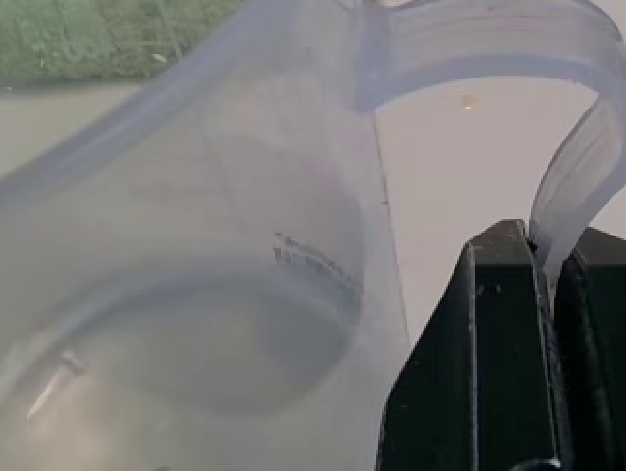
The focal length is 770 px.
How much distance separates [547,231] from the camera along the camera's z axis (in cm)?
7.9

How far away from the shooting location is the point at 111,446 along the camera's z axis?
158mm

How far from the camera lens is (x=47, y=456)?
158 millimetres

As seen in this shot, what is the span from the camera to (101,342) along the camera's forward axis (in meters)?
0.165

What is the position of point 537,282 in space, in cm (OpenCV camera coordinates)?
(2.2, 0.5, 7.2)

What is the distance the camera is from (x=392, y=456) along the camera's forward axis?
0.203 ft

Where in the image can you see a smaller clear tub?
(103,223)

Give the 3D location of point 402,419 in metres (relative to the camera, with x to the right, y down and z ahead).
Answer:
(0.008, 0.015, 0.064)

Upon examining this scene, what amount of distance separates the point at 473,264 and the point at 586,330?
1.3 cm

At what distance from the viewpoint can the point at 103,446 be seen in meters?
0.158

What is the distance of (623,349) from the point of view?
6.4 cm

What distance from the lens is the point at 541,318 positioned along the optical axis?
68 millimetres
